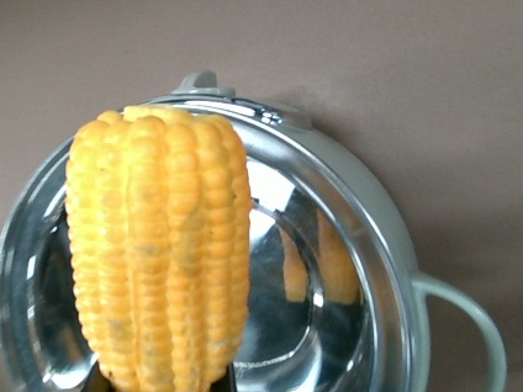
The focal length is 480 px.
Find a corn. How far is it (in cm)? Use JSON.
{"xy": [157, 184], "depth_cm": 10.9}
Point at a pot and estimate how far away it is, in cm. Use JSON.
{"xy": [374, 338], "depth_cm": 22.0}
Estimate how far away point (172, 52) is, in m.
0.390
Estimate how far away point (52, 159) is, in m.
0.273
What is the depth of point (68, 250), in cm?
29.7
